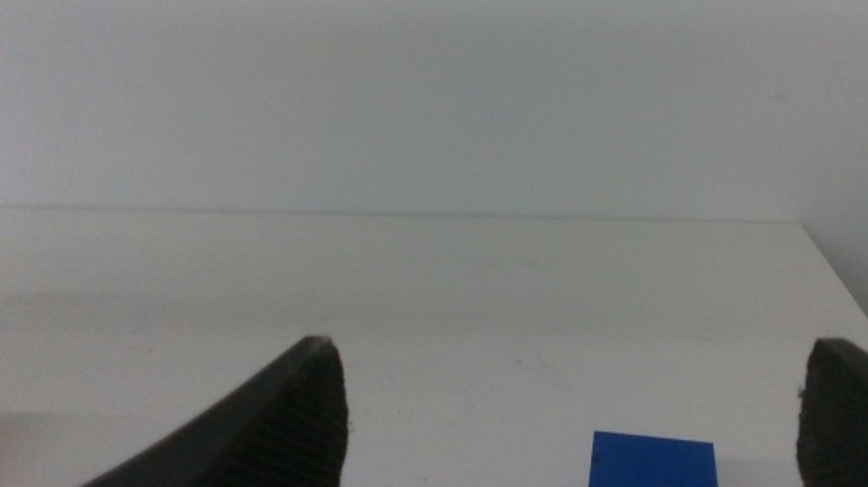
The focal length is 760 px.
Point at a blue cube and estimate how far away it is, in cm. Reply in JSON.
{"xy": [653, 459], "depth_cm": 32.8}
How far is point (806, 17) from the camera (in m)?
0.598
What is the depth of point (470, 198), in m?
0.666
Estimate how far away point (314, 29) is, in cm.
61.9
